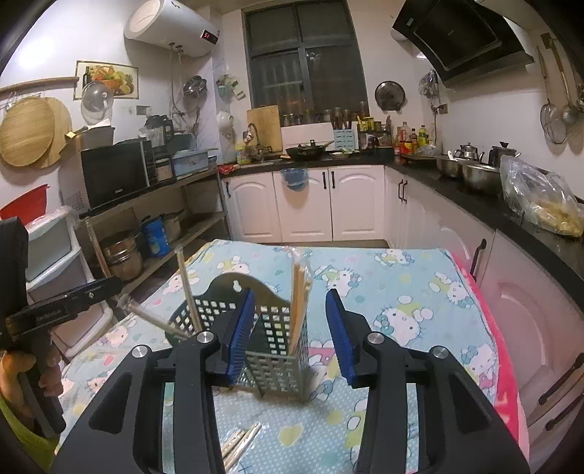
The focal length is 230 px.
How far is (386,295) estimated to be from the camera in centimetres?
41.9

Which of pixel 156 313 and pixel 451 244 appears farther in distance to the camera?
pixel 451 244

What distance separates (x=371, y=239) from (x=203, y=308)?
5.169 ft

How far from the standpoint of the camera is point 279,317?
27.6 centimetres

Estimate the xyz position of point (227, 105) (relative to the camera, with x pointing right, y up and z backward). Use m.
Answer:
(-0.623, 1.341, -1.878)

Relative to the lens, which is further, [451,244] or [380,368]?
[451,244]

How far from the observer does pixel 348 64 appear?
63.73 inches

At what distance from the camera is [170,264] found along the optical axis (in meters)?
1.279

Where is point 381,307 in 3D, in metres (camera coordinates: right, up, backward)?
(0.176, -0.129, -0.392)

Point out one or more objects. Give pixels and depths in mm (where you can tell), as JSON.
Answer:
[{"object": "blue cartoon-cat cloth", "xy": [401, 292], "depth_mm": 420}, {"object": "black counter", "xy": [474, 197], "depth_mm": 415}, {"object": "green perforated utensil holder", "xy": [273, 350]}]

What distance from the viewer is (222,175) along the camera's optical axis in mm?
1659

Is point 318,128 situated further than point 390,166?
Yes

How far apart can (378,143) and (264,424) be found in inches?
79.61

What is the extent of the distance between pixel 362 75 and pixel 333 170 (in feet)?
3.721

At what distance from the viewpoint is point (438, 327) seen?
0.310 metres

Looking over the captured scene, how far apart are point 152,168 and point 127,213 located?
0.422 meters

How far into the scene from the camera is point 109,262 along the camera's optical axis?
29.43 inches

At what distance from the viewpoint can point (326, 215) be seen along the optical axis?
1670 millimetres
